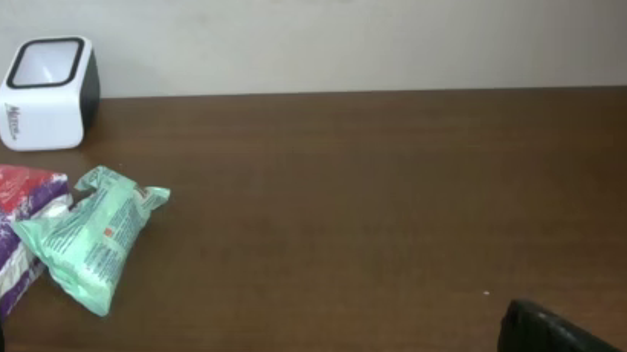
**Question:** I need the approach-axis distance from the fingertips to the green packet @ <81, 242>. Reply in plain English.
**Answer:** Counting only the direction the gripper points, the green packet @ <81, 242> is ahead of the jaw tips by 201 mm.

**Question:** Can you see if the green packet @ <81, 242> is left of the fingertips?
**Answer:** Yes.

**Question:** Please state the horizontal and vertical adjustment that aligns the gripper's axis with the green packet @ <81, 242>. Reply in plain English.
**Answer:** The sideways and vertical offset from the gripper's axis to the green packet @ <81, 242> is 110 mm left and 126 mm down.

